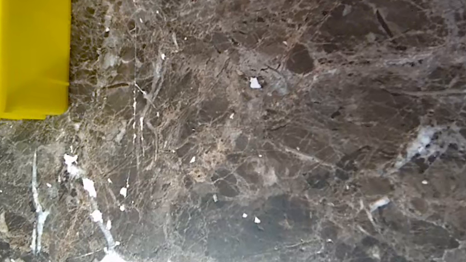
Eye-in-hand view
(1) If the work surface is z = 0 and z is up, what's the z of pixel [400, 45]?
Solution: 0.0 centimeters
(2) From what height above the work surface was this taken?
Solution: 24.5 centimeters
